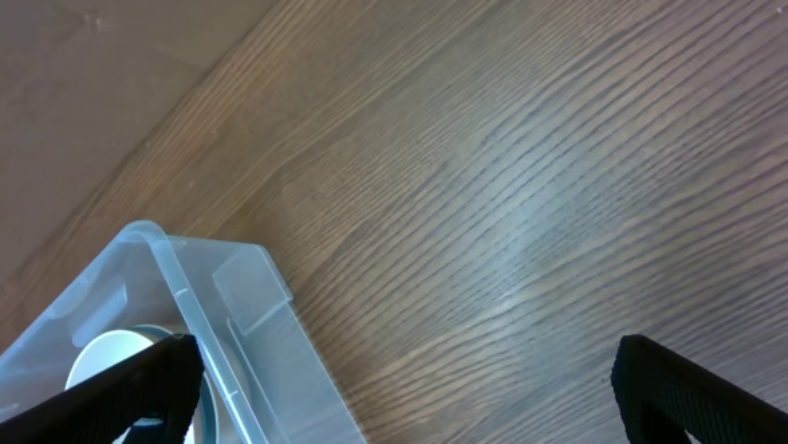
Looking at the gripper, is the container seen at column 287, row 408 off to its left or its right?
Easy: left.
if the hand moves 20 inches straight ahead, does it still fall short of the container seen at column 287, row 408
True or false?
false
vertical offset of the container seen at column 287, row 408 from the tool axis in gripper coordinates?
Move the gripper 11.3 inches down.
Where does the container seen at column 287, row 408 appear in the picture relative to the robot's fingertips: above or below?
The container seen at column 287, row 408 appears below the robot's fingertips in the picture.
